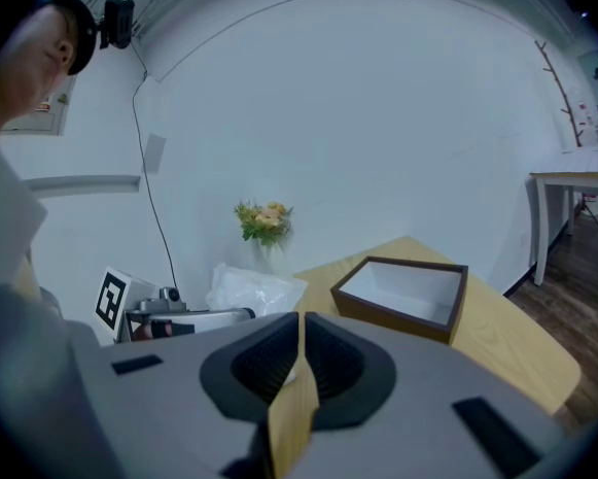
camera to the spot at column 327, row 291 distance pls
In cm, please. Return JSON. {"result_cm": 43.3}
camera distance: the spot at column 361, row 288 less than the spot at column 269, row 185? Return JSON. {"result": true}
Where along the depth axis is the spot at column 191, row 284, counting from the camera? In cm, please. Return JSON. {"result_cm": 72.5}
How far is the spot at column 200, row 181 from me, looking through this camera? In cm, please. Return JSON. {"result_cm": 58.4}
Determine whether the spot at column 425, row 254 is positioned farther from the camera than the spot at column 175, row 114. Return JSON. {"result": false}
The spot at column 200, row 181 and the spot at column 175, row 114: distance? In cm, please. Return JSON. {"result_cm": 42.7}
